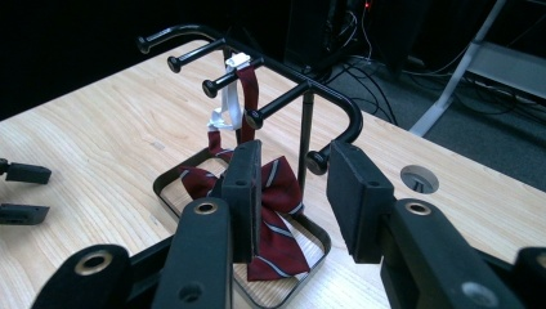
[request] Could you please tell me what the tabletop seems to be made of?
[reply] Light wood or wood laminate
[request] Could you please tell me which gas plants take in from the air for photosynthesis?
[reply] Carbon dioxide
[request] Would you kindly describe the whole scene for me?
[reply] A black stand with several knobbed arms and a tray-like base sits on a pale table, with a dark red, striped tie hanging from it. Black gripper fingers reach in from the bottom of the view. Behind the table there are cables on a dark grey floor.
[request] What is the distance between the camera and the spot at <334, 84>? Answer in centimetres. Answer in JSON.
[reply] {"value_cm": 165.5}
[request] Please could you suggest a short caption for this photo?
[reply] Gripper facing an item on a stand
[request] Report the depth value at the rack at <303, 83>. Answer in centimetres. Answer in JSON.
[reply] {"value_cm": 18.2}
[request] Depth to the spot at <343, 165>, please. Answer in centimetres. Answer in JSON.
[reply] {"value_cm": 8.9}
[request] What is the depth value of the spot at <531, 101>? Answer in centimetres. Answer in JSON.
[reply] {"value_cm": 153.7}
